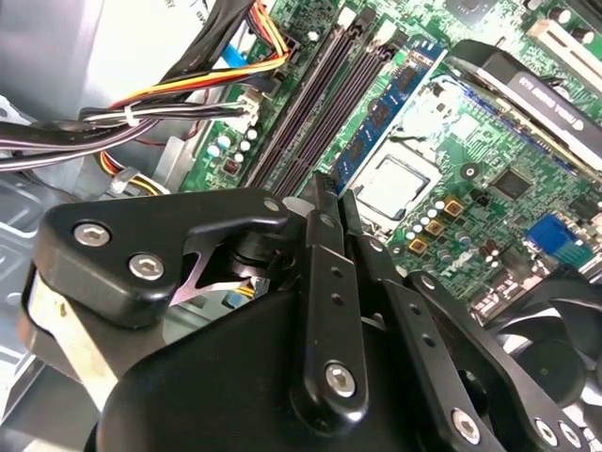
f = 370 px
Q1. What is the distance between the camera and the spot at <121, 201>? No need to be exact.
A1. 9 cm

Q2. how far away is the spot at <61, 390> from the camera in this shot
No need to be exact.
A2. 23 cm

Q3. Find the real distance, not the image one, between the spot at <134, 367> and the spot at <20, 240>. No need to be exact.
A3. 15 cm

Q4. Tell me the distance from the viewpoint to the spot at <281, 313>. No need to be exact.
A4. 9 cm

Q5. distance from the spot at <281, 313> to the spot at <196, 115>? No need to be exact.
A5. 13 cm

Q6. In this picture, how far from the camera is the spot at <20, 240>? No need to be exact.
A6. 18 cm

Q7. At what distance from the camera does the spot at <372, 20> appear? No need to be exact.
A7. 18 cm

